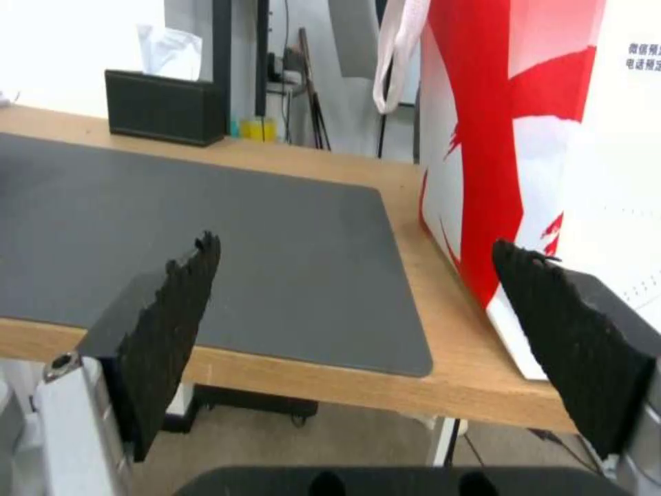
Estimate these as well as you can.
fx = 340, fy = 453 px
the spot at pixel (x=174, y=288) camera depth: 3.7 inches
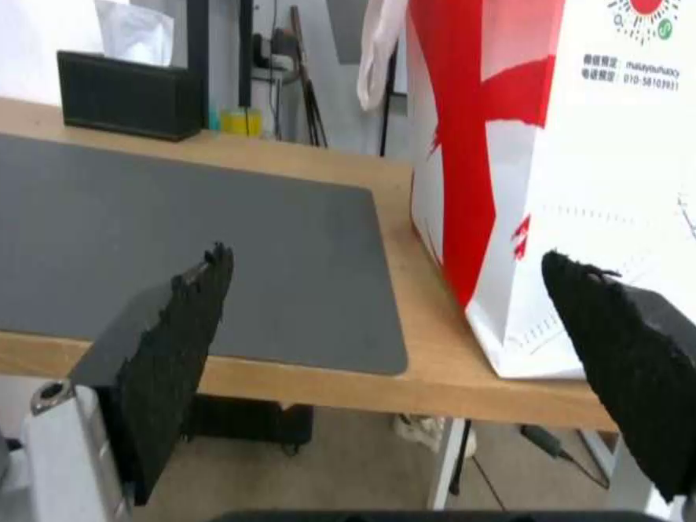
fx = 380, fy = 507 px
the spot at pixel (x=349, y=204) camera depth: 21.8 inches
